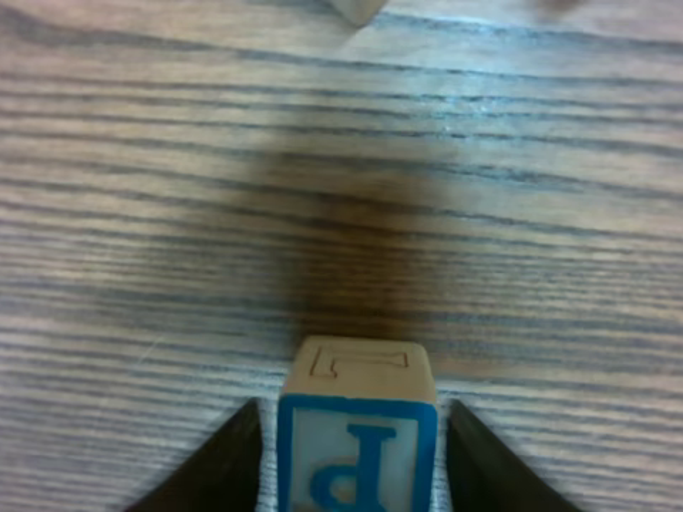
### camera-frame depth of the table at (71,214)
around 11.4 centimeters

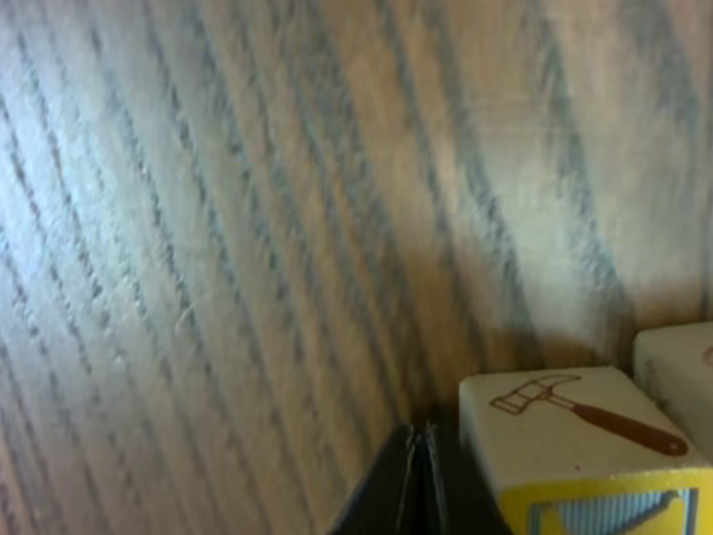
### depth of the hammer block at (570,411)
around 8.3 centimeters

